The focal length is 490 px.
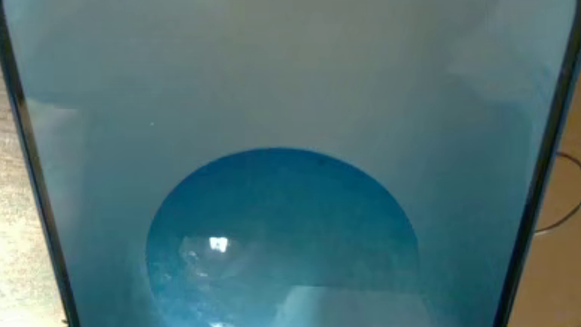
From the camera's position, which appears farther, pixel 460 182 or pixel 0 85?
pixel 0 85

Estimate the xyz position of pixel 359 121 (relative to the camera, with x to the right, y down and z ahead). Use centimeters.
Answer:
(1.0, -0.6, 6.8)

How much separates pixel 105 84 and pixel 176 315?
4.0 cm

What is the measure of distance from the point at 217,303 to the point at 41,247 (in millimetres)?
263

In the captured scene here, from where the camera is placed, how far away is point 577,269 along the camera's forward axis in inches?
33.24

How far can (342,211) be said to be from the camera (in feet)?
0.242

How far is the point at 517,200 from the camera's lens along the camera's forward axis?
0.071 metres

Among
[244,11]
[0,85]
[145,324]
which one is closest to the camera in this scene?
[244,11]

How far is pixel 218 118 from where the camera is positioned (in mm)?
69

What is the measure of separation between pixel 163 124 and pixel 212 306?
3.2 centimetres

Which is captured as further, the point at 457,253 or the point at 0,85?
the point at 0,85

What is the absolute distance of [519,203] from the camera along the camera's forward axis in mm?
71

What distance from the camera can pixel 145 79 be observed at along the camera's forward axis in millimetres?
67

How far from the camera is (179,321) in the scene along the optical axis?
0.083m

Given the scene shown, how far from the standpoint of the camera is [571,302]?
2.759 ft

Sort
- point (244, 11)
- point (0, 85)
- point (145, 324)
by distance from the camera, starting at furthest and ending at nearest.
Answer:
point (0, 85) > point (145, 324) > point (244, 11)

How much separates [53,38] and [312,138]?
37 mm

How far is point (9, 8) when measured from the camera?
64 millimetres

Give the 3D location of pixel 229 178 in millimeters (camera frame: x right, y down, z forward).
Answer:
(-9, 2, 73)

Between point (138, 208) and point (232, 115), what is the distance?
0.070 feet

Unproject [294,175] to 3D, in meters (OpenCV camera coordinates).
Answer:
(0.001, 0.002, 0.072)

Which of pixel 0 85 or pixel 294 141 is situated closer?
pixel 294 141
